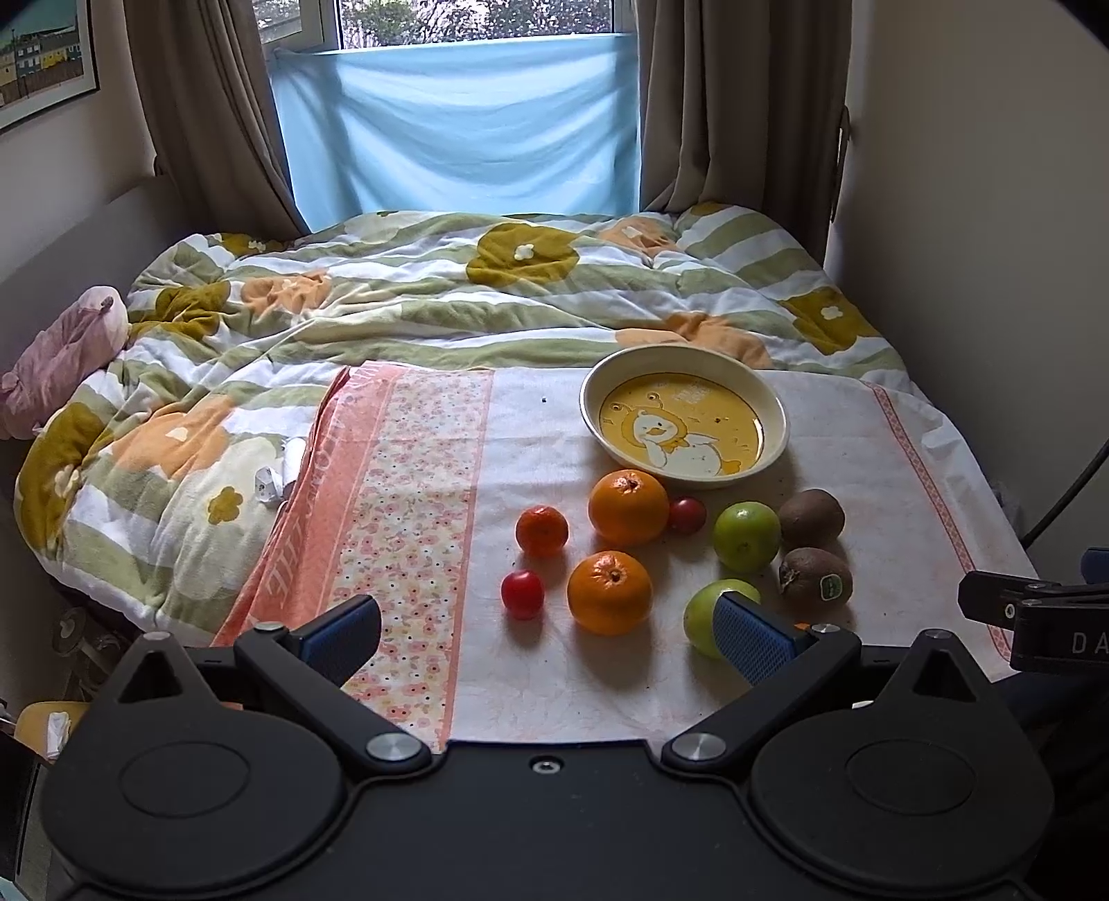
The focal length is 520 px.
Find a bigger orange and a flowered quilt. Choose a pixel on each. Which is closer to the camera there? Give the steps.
Bigger orange: pixel (610, 583), depth ≈ 32.7 cm
Flowered quilt: pixel (140, 508), depth ≈ 64.6 cm
Depths: 32.7 < 64.6
Closer to the camera: bigger orange
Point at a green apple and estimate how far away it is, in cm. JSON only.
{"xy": [748, 530], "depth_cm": 35.1}
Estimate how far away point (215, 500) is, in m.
0.681
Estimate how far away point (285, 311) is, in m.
1.000
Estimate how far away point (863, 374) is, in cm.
77.1
